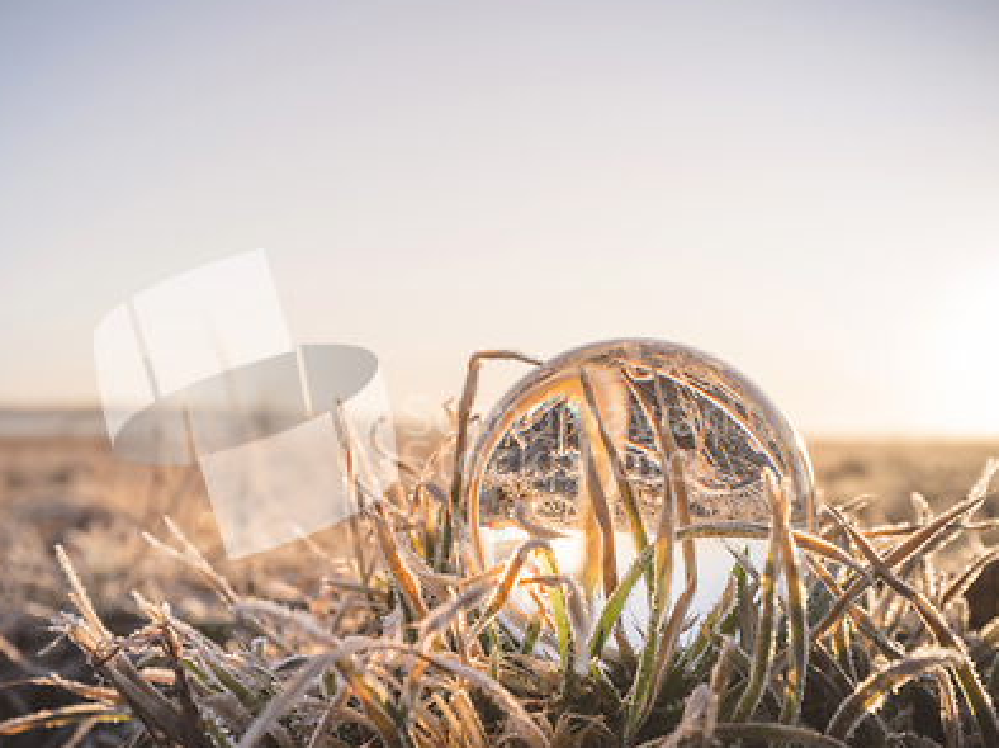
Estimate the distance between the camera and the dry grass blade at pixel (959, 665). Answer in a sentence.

The range from the camera to the dry grass blade at pixel (959, 665) is 18cm.

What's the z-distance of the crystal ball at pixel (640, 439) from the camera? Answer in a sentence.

In this image, the depth of the crystal ball at pixel (640, 439) is roughly 22cm.

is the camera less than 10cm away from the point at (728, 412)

no

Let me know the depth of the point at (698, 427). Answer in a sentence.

The point at (698, 427) has a depth from the camera of 22cm.

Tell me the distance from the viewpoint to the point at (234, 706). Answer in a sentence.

The camera is separated from the point at (234, 706) by 21cm.

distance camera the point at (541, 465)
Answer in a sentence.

The point at (541, 465) appears at a camera distance of 23cm.

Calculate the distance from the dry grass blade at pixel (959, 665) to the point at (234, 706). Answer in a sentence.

In the real scene, the dry grass blade at pixel (959, 665) and the point at (234, 706) are separated by 15cm, point to point.

